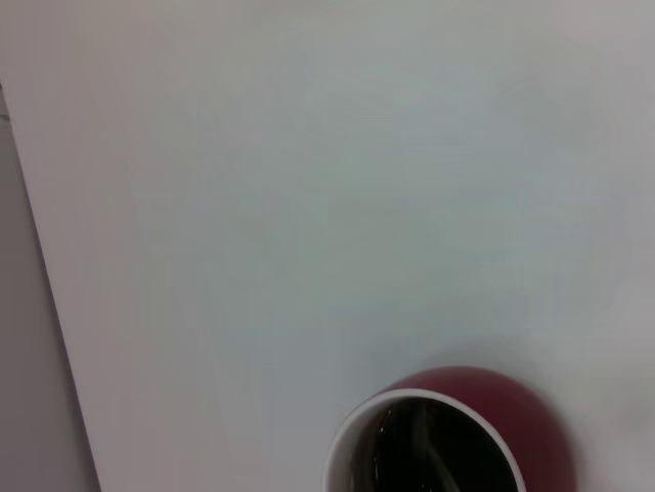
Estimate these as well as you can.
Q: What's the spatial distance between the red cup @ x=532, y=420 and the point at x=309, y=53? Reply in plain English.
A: 243mm or so.
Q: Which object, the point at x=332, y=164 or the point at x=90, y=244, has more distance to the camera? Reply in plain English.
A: It's the point at x=90, y=244.
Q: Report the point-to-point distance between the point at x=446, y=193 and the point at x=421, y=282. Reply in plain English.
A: About 49mm, straight-line.
